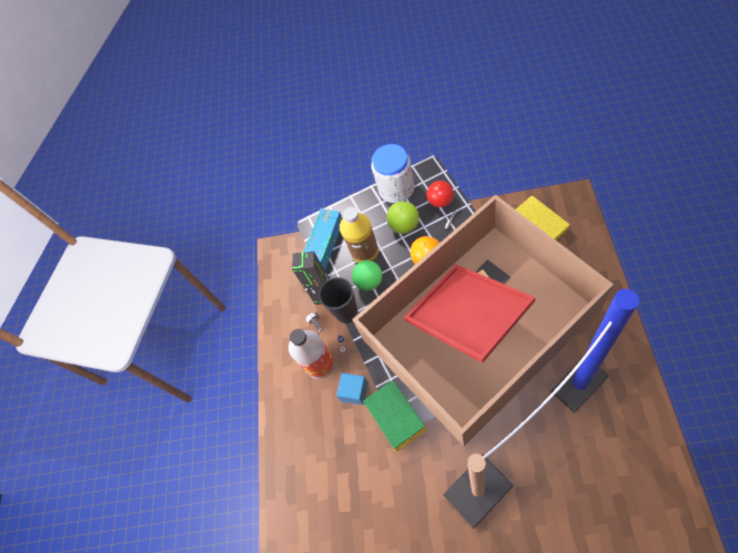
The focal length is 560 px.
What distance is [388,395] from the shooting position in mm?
1098

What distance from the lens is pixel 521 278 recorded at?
1191 mm

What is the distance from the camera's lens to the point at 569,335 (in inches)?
41.92

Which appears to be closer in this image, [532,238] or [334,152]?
[532,238]

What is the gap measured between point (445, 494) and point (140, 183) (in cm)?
226.7

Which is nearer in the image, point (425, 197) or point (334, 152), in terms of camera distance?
point (425, 197)

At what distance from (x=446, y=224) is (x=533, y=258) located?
0.211 m

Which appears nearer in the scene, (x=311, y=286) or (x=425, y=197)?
(x=311, y=286)

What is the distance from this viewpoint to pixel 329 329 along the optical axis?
1224 mm

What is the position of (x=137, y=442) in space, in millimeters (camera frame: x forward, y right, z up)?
(2134, -861, -619)

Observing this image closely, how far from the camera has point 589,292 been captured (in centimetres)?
110.5

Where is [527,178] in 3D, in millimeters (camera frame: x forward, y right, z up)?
(2342, 679, 417)

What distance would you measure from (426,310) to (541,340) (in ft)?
0.792

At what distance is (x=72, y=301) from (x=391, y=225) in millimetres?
1236

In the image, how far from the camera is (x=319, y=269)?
1136 millimetres

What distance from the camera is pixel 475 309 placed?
1086 mm

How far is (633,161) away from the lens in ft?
7.508
